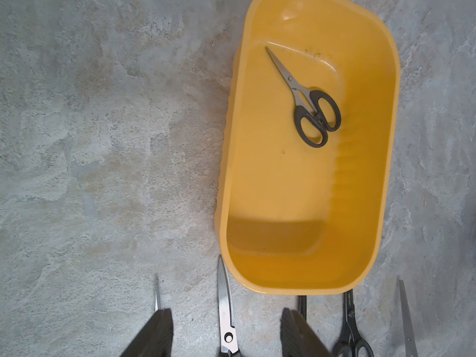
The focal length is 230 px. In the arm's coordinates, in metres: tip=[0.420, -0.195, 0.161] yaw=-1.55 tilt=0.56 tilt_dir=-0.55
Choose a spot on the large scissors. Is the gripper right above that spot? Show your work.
Large scissors: at (315, 116)
Spot straight below the gripper: (183, 236)
Offset right in the picture ≈ 0.145 m
Offset up in the picture ≈ 0.119 m
Picture right, in the arm's axes = (cos(yaw), sin(yaw)) = (cos(-1.55), sin(-1.55)) = (0.021, -1.000)
Picture up, in the arm's axes = (-sin(yaw), cos(yaw)) = (1.000, 0.021)
Move = offset right × picture right + offset up × picture up = 0.145 × (0.021, -1.000) + 0.119 × (1.000, 0.021) = (0.122, -0.143) m
Goal = tip + move = (0.420, -0.195) + (0.122, -0.143) = (0.542, -0.338) m
Distance to move = √(0.122² + (-0.143)²) = 0.188 m
Lined up (within 0.02 m)? 0.188 ≥ 0.02, so no
